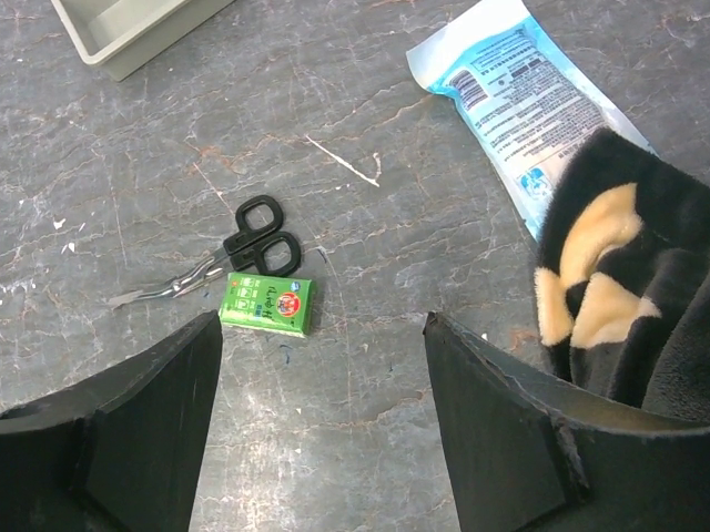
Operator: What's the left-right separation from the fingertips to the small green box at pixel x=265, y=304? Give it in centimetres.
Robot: 3.7 centimetres left, roughly.
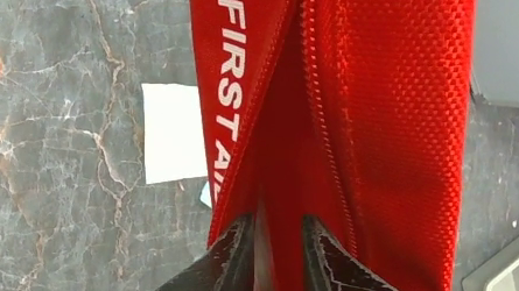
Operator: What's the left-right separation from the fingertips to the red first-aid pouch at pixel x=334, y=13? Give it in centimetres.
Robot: 1.2 centimetres right, roughly.
